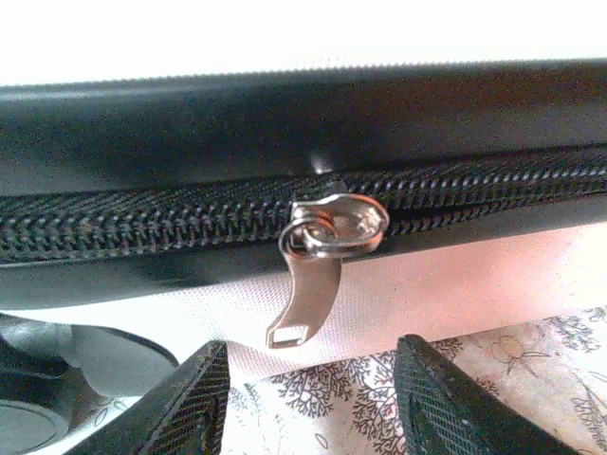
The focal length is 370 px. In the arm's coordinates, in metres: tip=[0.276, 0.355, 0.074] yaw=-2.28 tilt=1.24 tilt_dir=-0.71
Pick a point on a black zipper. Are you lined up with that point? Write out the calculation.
Black zipper: at (142, 227)
Where the gripper would land if lowered straight down: (312, 354)
Offset right in the picture ~ -0.030 m
Offset up in the picture ~ 0.003 m
Picture right, in the arm's axes = (cos(yaw), sin(yaw)) = (cos(-2.28), sin(-2.28)) = (-0.651, -0.759)
Picture up, in the arm's axes = (-sin(yaw), cos(yaw)) = (0.759, -0.651)
Move = offset right * picture right + offset up * picture up = -0.030 * (-0.651, -0.759) + 0.003 * (0.759, -0.651) = (0.022, 0.021) m
New position = tip + move = (0.276, 0.355) + (0.022, 0.021) = (0.298, 0.376) m
Length of the move = sqrt(0.022**2 + 0.021**2) = 0.030 m
Lined up (within 0.02 m)? 0.030 >= 0.02, so no
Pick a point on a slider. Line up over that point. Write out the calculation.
Slider: at (341, 223)
Where the gripper would land if lowered straight down: (312, 354)
Offset right in the picture ~ 0.006 m
Offset up in the picture ~ 0.007 m
Picture right, in the arm's axes = (cos(yaw), sin(yaw)) = (cos(-2.28), sin(-2.28)) = (-0.651, -0.759)
Picture up, in the arm's axes = (-sin(yaw), cos(yaw)) = (0.759, -0.651)
Move = offset right * picture right + offset up * picture up = 0.006 * (-0.651, -0.759) + 0.007 * (0.759, -0.651) = (0.001, -0.009) m
New position = tip + move = (0.276, 0.355) + (0.001, -0.009) = (0.277, 0.346) m
Length of the move = sqrt(0.001**2 + (-0.009)**2) = 0.009 m
Already lined up (within 0.02 m)? 0.009 < 0.02, so yes
